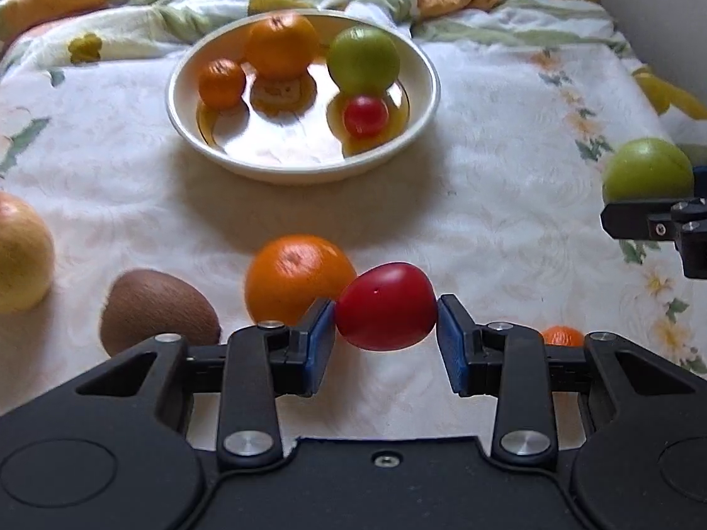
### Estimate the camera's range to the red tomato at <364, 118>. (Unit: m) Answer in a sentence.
The z-distance from the camera to the red tomato at <364, 118> is 0.305 meters.

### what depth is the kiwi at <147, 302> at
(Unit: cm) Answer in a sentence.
From the lens, the kiwi at <147, 302> is about 19.1 centimeters away.

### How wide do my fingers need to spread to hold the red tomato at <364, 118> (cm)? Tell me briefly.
Width-wise, the red tomato at <364, 118> comes in at 3.1 centimeters.

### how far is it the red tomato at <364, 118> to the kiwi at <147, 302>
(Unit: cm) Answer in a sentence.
Measured point to point, the red tomato at <364, 118> and the kiwi at <147, 302> are 17.9 centimeters apart.

